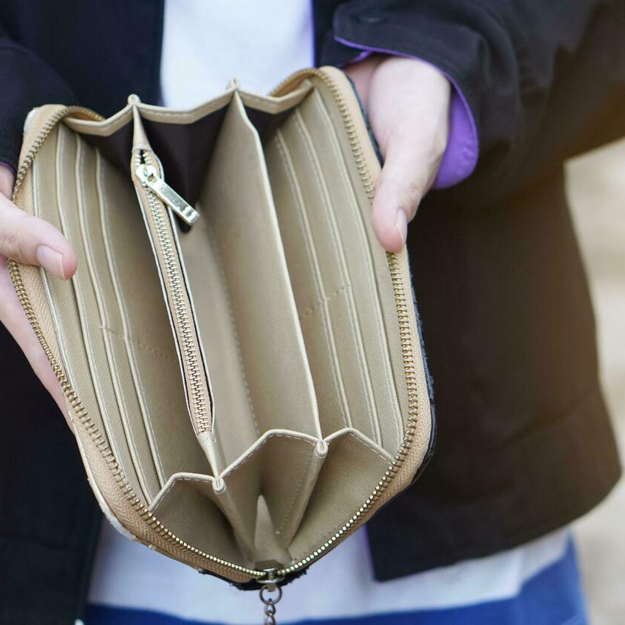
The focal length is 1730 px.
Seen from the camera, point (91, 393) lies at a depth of 0.652 m.
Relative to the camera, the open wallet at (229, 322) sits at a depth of 0.734 m.
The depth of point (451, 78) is 0.738 m.
